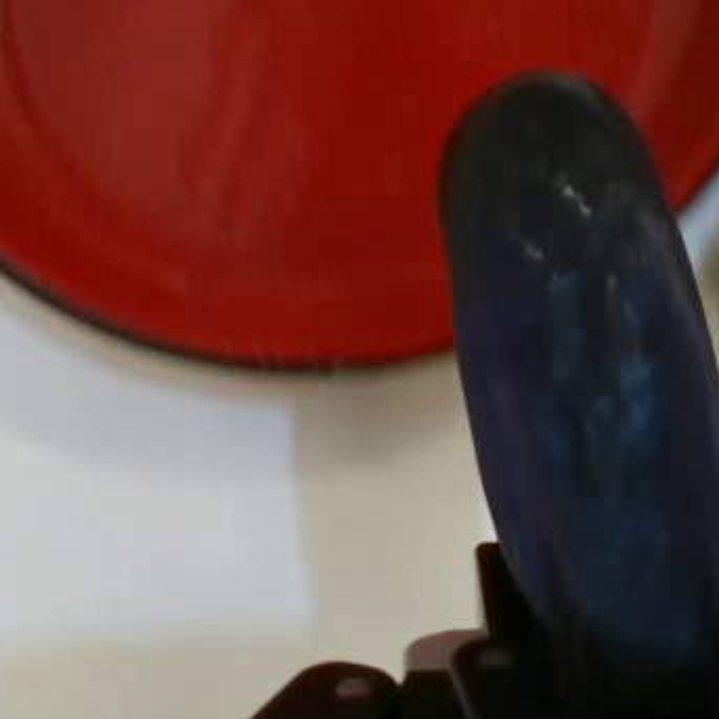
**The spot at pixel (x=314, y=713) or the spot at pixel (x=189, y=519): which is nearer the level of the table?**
spot at pixel (x=189, y=519)

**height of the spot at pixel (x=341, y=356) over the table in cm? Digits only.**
4.0

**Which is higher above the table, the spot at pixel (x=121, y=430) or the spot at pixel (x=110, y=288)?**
spot at pixel (x=110, y=288)

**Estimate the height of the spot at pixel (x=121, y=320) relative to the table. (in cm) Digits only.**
3.6

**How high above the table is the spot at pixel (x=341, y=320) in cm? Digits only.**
2.1

